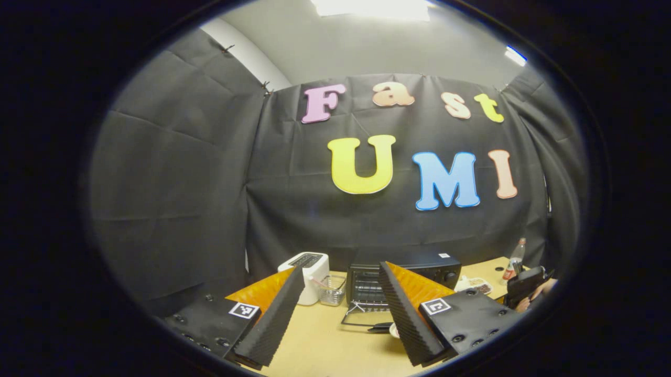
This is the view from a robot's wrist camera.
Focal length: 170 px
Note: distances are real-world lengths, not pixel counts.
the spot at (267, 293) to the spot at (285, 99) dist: 1.361 m
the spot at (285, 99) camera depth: 1.062 m
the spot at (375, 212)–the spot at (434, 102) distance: 0.877 m
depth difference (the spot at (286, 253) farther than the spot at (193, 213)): 0.334 m
